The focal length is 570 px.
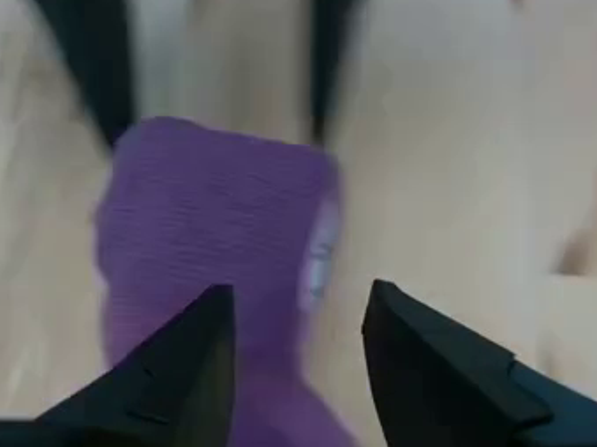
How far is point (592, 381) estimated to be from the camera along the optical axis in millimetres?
154

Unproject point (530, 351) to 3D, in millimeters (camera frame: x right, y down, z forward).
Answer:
(60, 33, 157)

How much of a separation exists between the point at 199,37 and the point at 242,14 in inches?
0.70

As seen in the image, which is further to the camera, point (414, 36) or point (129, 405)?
point (414, 36)

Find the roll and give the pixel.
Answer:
[217,226]

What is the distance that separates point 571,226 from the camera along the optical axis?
0.170 m

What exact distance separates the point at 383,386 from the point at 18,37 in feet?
0.649

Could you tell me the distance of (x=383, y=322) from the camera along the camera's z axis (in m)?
0.091

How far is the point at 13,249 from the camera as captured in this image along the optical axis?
176 millimetres

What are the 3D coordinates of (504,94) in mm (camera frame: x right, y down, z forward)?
(64, -41, 188)

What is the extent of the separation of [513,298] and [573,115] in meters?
0.063

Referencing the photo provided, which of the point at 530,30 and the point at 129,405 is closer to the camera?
the point at 129,405

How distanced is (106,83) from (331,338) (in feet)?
0.311

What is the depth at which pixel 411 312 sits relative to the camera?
0.301 ft

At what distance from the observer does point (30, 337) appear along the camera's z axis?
16.4 cm

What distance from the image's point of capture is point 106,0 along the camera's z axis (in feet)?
0.505

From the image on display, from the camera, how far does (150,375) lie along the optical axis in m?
0.067
